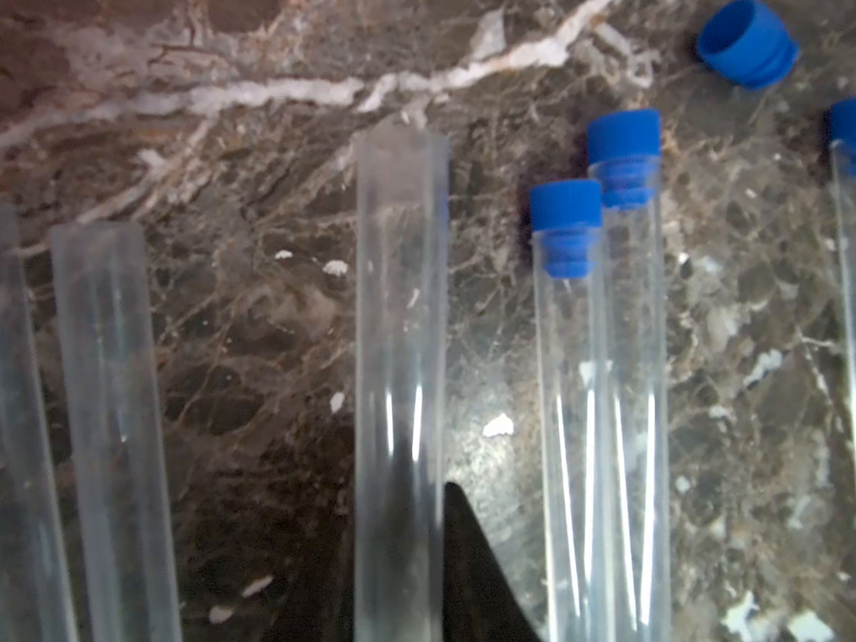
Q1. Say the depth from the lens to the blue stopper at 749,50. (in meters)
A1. 0.102 m

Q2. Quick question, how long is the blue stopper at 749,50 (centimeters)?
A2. 2.3 cm

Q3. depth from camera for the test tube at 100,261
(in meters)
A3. 0.088 m

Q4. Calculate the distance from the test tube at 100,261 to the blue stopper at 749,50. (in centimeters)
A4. 15.9 cm

